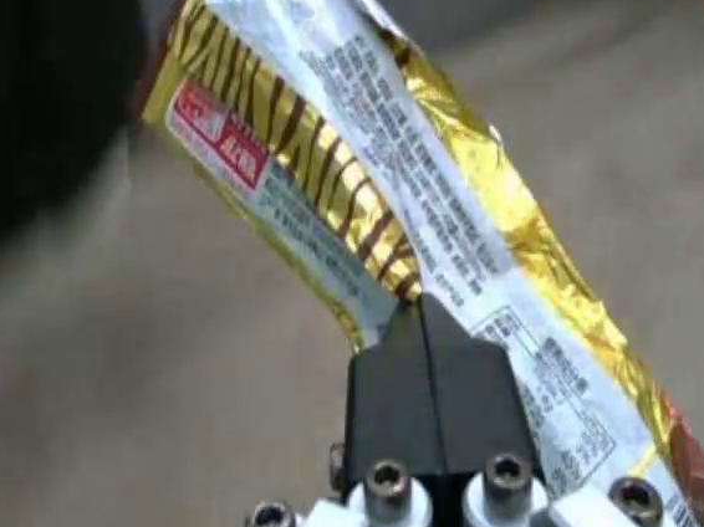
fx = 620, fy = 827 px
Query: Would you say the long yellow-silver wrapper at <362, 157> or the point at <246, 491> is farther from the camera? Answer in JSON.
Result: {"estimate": "point at <246, 491>"}
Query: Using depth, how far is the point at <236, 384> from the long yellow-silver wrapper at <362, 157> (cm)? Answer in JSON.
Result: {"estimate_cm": 39.2}
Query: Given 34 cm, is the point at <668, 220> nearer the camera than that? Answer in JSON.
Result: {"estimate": false}
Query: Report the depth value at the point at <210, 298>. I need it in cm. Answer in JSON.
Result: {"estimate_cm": 61.5}
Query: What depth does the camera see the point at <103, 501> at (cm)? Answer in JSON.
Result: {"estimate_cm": 45.3}
